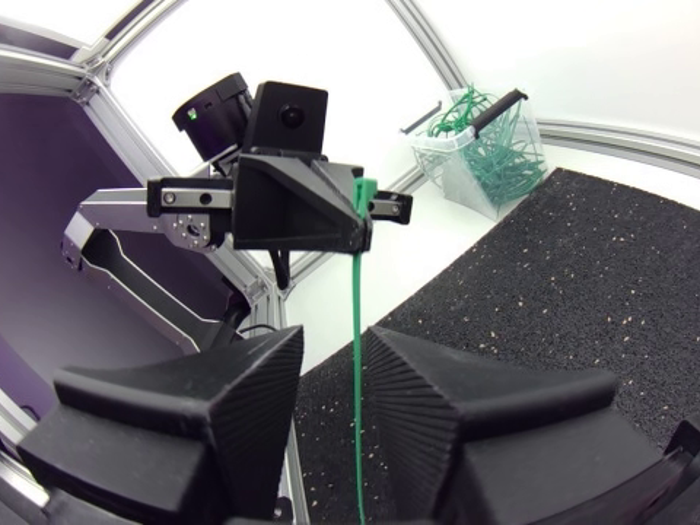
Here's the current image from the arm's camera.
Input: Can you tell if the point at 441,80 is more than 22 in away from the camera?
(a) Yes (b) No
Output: a
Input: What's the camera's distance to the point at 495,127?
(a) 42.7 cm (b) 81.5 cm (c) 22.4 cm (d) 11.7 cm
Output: a
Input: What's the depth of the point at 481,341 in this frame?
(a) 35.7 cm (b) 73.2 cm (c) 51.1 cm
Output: a
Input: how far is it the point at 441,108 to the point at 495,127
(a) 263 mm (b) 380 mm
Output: a
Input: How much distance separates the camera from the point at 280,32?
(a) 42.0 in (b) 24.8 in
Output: b
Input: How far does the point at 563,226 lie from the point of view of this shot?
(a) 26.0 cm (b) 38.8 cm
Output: b
